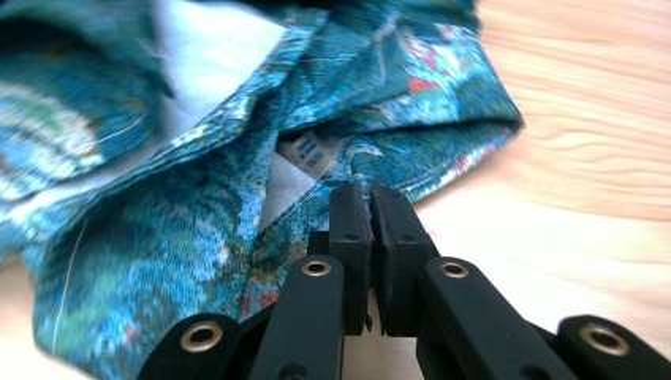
Where along the depth axis is the cloth at (159, 222), counting from the camera in cm? Answer in JSON.
=> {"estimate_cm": 10}
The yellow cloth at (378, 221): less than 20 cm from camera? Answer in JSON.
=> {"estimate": null}
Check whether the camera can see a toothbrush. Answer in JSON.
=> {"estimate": false}
I'd like to know the distance between the point at (636, 301) and the small white label at (309, 152). Report lengths in cm. Answer in JSON.
=> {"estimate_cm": 11}
Is it the case that the point at (489, 51) is closer to the camera than the point at (166, 322)? Answer in JSON.
=> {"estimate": false}
